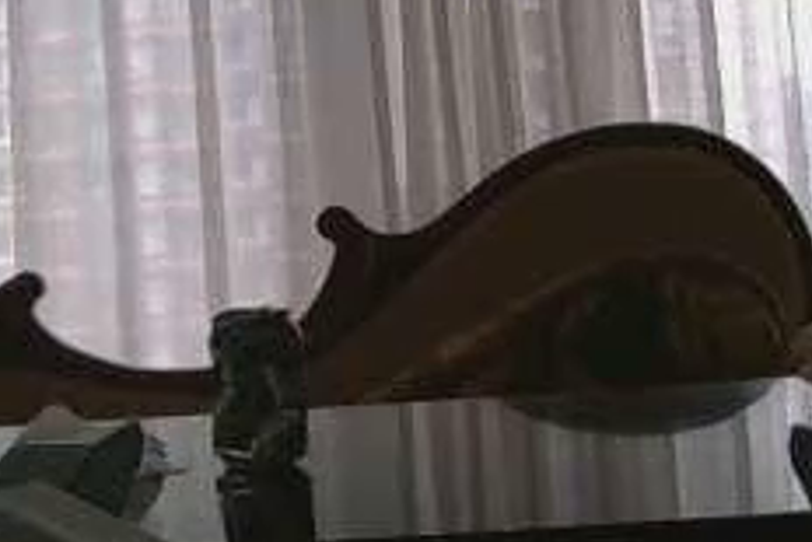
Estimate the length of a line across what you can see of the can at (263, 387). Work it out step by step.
Physical size ≈ 5.3 cm
Endpoints: (220, 389), (303, 386)
Apparent size = √((303 - 220)² + (389 - 386)²) = 83 px
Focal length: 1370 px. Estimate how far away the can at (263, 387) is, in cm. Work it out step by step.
Depth = focal length · physical size / apparent size = 1370 · 5.3 / 83 = 87.5 cm
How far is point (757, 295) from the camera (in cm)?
205.5
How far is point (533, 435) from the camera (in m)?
0.935
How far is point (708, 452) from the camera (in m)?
0.868
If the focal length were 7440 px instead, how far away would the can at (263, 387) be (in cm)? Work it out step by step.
Depth = focal length · physical size / apparent size = 7440 · 5.3 / 83 = 475.1 cm
